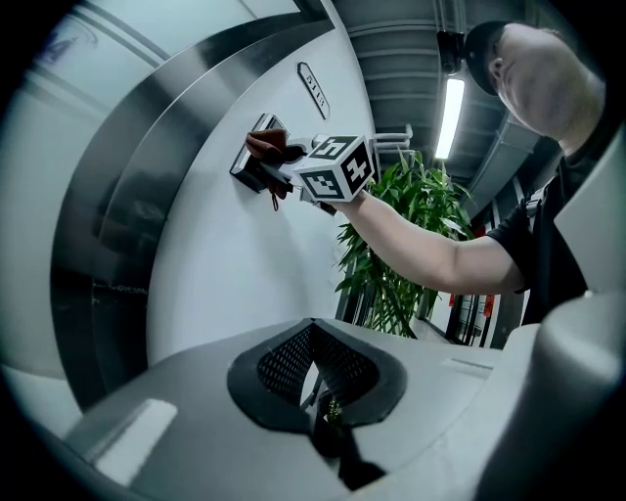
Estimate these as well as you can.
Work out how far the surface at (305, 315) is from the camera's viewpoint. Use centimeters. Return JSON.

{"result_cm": 57.2}

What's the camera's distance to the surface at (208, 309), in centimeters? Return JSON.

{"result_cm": 24.6}

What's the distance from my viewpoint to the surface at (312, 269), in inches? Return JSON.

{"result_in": 22.5}

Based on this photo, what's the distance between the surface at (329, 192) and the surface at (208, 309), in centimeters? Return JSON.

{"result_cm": 30.9}

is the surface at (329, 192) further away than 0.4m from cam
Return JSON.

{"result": false}

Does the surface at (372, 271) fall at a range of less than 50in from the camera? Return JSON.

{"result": true}

